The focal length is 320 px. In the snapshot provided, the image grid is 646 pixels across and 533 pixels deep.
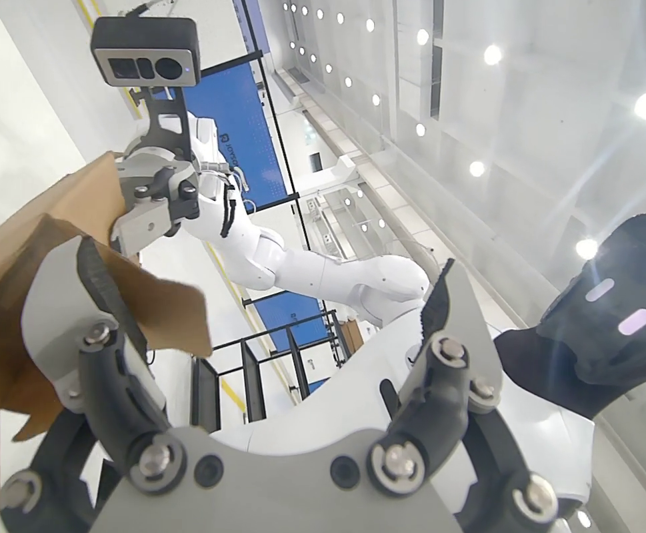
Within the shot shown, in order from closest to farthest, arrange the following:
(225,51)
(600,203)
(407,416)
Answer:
(407,416) → (225,51) → (600,203)

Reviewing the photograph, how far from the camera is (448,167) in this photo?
4.741m

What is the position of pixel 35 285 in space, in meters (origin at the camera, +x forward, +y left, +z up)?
(0.075, 0.078, -0.006)

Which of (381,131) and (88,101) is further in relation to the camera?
(381,131)

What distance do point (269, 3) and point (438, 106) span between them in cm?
410.0

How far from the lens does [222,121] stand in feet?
8.984

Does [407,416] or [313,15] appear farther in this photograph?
[313,15]

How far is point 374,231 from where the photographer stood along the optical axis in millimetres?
5992

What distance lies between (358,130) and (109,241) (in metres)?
6.711

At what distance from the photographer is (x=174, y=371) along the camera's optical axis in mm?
1934

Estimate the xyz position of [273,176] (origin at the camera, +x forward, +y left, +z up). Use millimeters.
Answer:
(3200, 508, 921)

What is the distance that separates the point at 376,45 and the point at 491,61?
2160mm

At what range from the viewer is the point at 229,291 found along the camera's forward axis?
367.6cm

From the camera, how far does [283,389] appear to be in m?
4.042

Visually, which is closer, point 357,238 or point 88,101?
point 88,101

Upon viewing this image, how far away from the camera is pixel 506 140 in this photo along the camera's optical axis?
148.11 inches

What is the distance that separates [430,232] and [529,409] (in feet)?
17.195

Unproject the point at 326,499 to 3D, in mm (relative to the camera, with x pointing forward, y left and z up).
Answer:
(57, -1, -41)

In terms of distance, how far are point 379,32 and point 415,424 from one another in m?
5.967

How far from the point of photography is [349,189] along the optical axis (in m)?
6.312

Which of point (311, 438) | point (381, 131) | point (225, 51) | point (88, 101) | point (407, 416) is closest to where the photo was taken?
point (407, 416)

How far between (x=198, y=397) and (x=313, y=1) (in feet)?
22.929

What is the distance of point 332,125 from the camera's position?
650.2 centimetres
